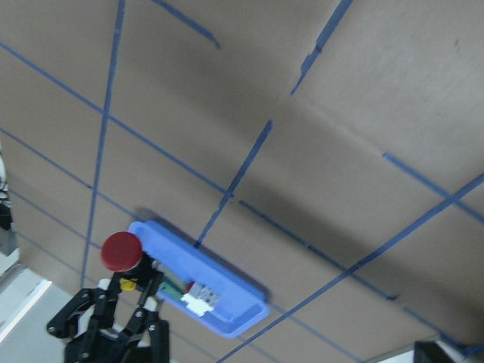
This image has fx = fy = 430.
the red cap seen at (121, 253) L/R of the jaws ... left
the red cap seen at (121, 253) forward offset from the gripper tips along the tool axis (cm) ... 31.5
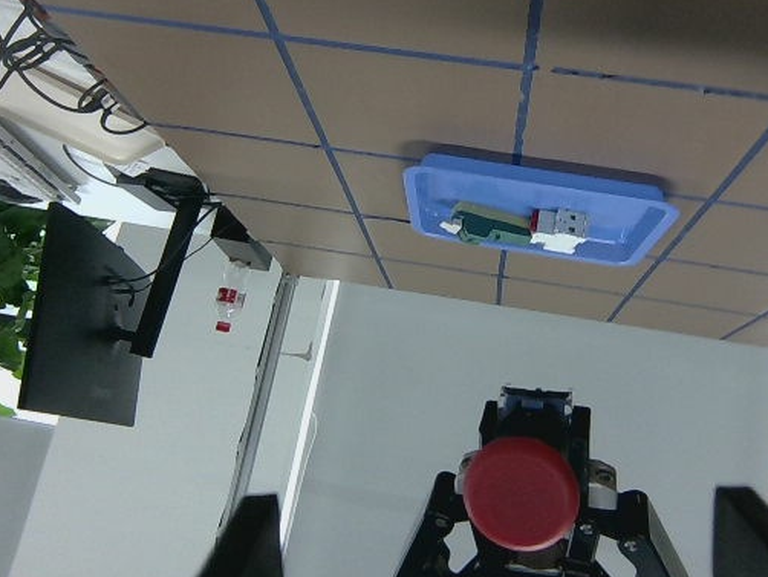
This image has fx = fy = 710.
the red cap seen at (520, 485) L/R of the jaws ... right
the red cap seen at (520, 485) forward offset from the gripper tips along the tool axis (cm) ... 10.3
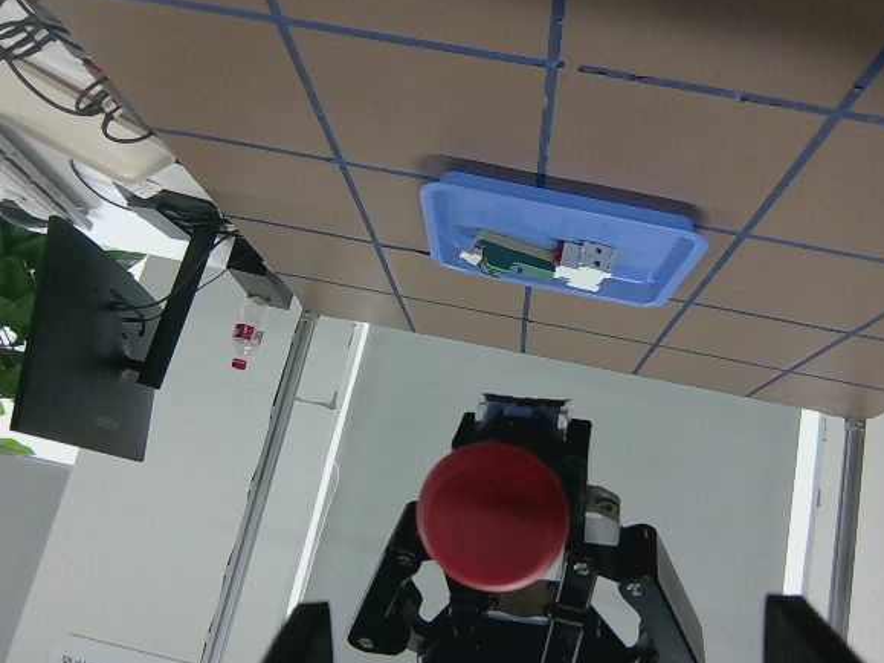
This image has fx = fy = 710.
the red cap seen at (493, 517) L/R of the jaws ... left
the red cap seen at (493, 517) forward offset from the gripper tips along the tool axis (cm) ... 3.0
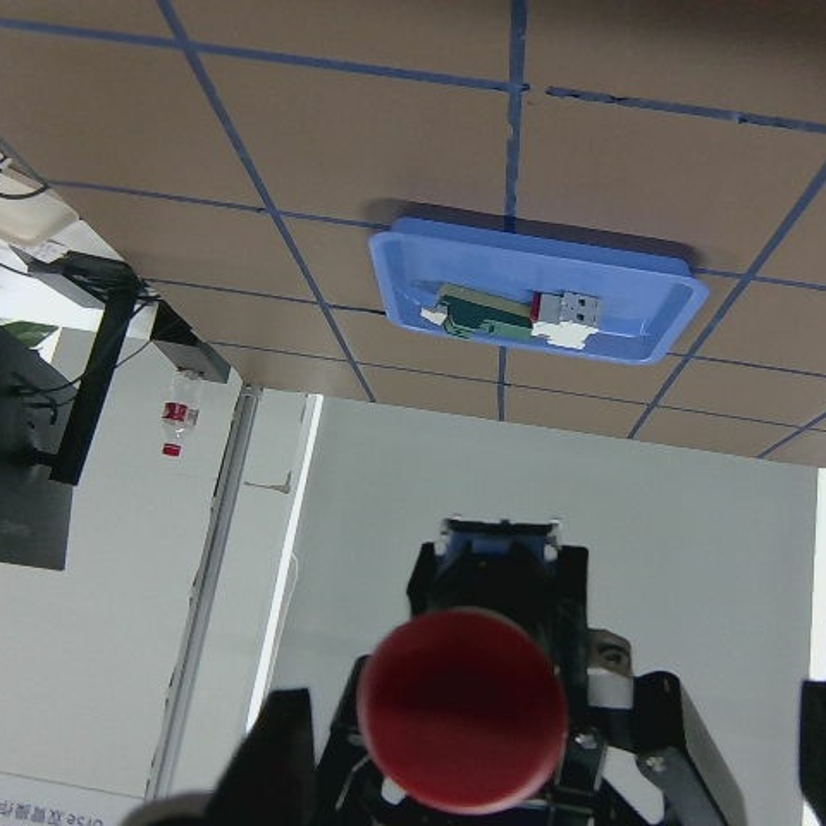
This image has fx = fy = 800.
the red cap seen at (463, 718) L/R of the jaws ... left
